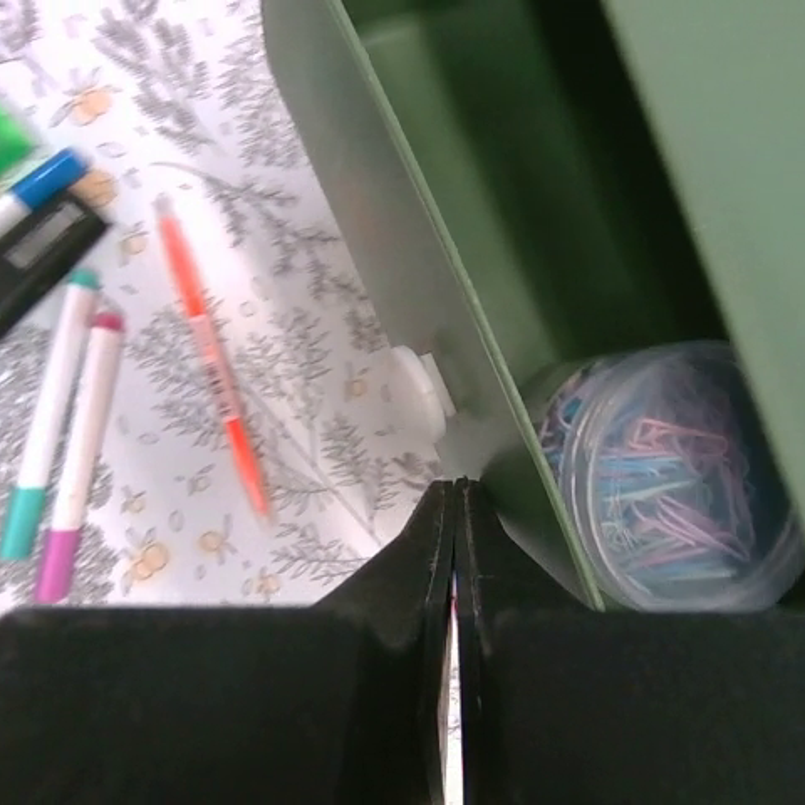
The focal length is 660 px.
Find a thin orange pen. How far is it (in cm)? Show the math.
Position in the image: (180, 255)
Edges: (159, 195), (265, 517)
Apparent size = sqrt((265 - 159)^2 + (517 - 195)^2) = 339 px
Actual size ≈ 15.4 cm
Distance = focal length * actual size / apparent size = 660 * 15.4 / 339 = 30.0 cm
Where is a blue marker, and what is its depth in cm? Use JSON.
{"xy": [64, 168], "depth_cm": 27.7}
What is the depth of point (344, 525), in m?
0.316
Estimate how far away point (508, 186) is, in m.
0.228
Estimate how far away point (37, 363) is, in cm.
27.9
